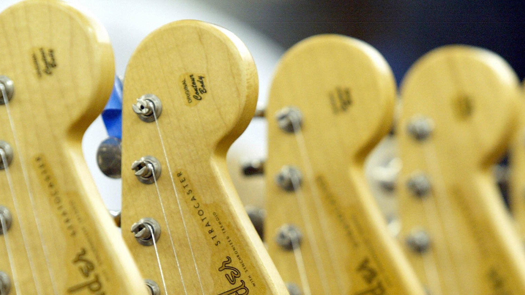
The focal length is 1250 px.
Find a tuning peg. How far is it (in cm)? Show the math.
Location: (110, 157)
Endpoints: (109, 137), (111, 178)
Span in pixels = √((111 − 109)² + (178 − 137)²) = 41 px
Real span ≈ 1.6 cm
Distance = focal length × real span / span in pixels = 1250 × 1.6 / 41 = 48.8 cm
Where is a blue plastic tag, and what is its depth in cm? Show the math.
Location: (114, 110)
Endpoints: (111, 136), (117, 76)
Span in pixels = √((117 − 111)² + (136 − 76)²) = 60 px
Real span ≈ 2.3 cm
Distance = focal length × real span / span in pixels = 1250 × 2.3 / 60 = 47.9 cm
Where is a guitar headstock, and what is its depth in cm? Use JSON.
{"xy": [338, 277], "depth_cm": 53.4}
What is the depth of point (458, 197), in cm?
60.5
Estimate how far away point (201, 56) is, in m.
0.442
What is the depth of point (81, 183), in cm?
43.1
